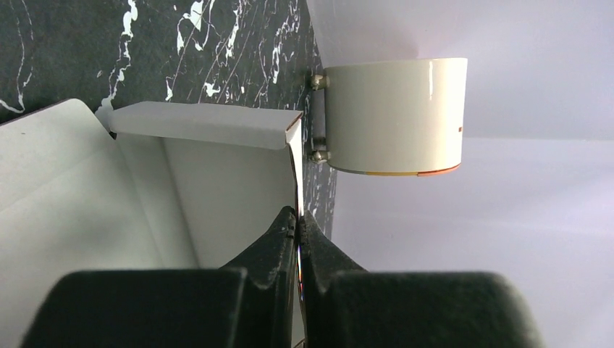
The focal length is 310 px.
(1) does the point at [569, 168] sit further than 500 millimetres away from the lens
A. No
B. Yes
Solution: B
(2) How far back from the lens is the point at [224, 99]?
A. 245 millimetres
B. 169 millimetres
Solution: A
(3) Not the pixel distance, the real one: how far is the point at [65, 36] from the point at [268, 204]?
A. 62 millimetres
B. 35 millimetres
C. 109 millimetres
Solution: C
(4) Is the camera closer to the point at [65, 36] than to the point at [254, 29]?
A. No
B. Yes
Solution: B
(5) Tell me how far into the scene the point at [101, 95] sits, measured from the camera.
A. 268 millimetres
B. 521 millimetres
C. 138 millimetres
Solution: C
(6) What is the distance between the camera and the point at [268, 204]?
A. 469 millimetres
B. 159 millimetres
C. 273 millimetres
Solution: B
